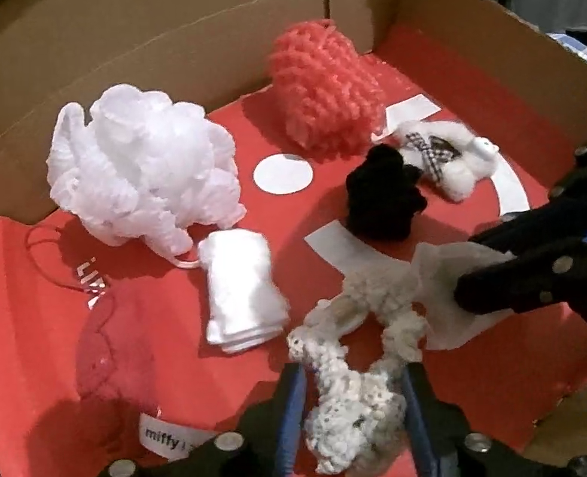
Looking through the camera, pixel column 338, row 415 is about 4 in away.
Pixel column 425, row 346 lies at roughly 5 in from the camera.
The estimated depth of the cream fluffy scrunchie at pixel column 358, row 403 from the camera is 4 in.
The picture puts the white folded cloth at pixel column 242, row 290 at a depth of 6 in.
